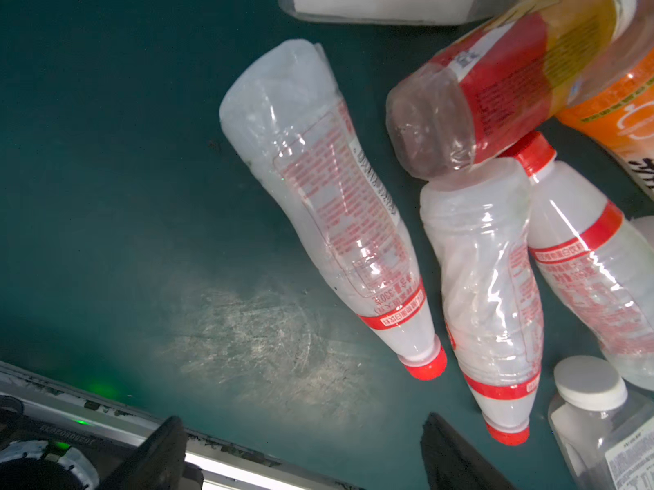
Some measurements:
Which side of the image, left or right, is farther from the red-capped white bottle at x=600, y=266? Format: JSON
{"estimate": "left"}
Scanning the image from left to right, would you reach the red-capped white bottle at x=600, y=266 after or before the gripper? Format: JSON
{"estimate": "after"}
